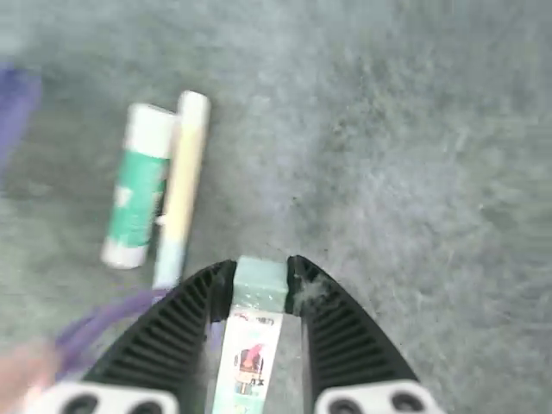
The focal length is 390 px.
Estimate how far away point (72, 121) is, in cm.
19.7
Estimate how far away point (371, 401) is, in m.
0.07
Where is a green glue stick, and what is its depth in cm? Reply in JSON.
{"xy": [136, 194], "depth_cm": 18.4}
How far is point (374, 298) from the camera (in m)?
0.20
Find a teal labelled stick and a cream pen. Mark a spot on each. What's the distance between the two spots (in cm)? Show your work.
Teal labelled stick: pixel (254, 331), depth ≈ 12.4 cm
Cream pen: pixel (183, 181), depth ≈ 18.9 cm
Gap in the image plane ≈ 6.6 cm
Depth gap = 18.9 − 12.4 = 6.5 cm
Distance = √(gap in the image plane² + depth gap²) = √(6.6² + 6.5²) = 9.3 cm
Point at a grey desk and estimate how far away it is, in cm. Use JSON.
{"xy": [414, 129], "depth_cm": 17.8}
